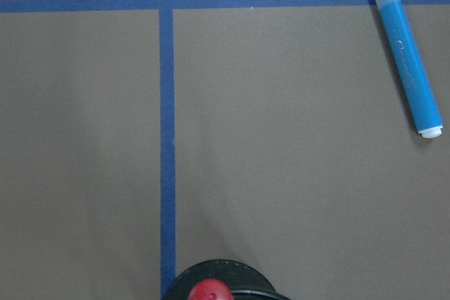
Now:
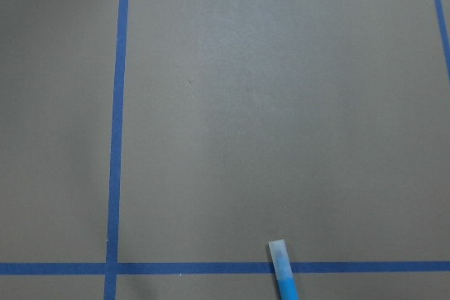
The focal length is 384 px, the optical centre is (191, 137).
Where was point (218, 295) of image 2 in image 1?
[302, 30]
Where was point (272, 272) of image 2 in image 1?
[371, 3]
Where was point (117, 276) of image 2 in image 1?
[174, 11]
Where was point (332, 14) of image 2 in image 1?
out of view
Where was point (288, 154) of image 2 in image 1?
out of view
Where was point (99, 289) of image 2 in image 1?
[153, 25]
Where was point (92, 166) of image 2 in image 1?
out of view
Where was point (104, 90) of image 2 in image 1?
out of view
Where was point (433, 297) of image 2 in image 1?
out of view
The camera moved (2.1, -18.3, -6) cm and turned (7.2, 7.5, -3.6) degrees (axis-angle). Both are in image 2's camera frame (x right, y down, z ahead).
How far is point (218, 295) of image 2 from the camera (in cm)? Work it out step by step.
Match in image 1: (302, 30)
Lens distortion: small
Without the rotation = (302, 30) rotated by (-7.2, -7.5, 3.6) degrees = (252, 88)
Disparity in y = 88 - 295 = -207 px
Pixels from centre = 88 - 137 = -49 px
Depth = (focal length * move down - pixels from centre * move ahead) / disparity = (384 * (-18.3) - (-49) * (-6)) / (-207) = (-7027.2 - 294) / (-207) = -7321.2 / (-207) = 35.4 cm
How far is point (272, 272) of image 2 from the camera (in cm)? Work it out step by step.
Match in image 1: (371, 3)
Lens distortion: small
Without the rotation = (371, 3) rotated by (-7.2, -7.5, 3.6) degrees = (314, 69)
Disparity in y = 69 - 272 = -203 px
Pixels from centre = 69 - 137 = -68 px
Depth = (focal length * move down - pixels from centre * move ahead) / disparity = (384 * (-18.3) - (-68) * (-6)) / (-203) = (-7027.2 - 408) / (-203) = -7435.2 / (-203) = 36.6 cm
